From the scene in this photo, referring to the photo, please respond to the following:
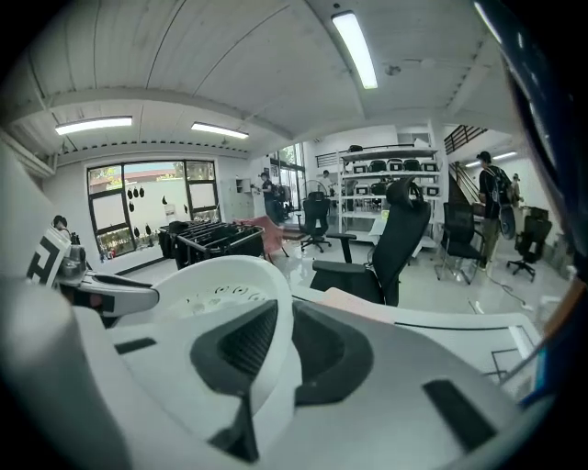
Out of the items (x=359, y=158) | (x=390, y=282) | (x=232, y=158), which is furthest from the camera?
(x=232, y=158)

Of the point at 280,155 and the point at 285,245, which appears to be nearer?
the point at 285,245

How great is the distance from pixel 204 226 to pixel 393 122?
3.903 meters

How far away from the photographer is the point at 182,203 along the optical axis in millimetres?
3279

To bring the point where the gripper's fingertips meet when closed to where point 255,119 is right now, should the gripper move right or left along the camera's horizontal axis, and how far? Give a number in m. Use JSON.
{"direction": "left", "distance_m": 0.610}

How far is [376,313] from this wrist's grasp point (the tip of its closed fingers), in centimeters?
18.6

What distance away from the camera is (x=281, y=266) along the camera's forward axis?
2188 millimetres

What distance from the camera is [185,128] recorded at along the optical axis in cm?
211.2

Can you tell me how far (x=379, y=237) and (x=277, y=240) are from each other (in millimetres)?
1678

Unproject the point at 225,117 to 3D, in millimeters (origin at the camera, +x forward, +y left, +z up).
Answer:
(2042, 1145, 2239)

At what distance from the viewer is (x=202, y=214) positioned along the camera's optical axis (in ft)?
12.385

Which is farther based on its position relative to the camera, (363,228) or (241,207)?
(241,207)

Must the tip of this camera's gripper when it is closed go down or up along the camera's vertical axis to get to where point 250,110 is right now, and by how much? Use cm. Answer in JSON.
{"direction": "up", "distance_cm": 241.3}

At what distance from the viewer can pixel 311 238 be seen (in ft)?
9.646

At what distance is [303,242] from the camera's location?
2980mm

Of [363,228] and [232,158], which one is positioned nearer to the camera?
[363,228]

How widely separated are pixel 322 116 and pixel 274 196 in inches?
110.82

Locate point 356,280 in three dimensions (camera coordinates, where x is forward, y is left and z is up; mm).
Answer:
(946, -531, -343)

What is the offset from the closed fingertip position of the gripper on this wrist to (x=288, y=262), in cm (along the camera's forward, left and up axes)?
(220.7, -4.1, -41.1)

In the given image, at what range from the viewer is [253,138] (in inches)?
129.01

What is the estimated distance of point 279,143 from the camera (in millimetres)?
3578

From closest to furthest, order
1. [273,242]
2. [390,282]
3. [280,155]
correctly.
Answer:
[390,282], [273,242], [280,155]

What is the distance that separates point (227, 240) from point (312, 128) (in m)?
3.604

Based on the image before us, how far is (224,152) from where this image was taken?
3682 mm

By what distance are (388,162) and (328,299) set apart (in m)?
2.941

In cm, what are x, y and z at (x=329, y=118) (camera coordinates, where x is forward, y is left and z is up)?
(249.4, -96.9, 259.0)

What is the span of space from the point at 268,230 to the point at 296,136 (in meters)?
2.909
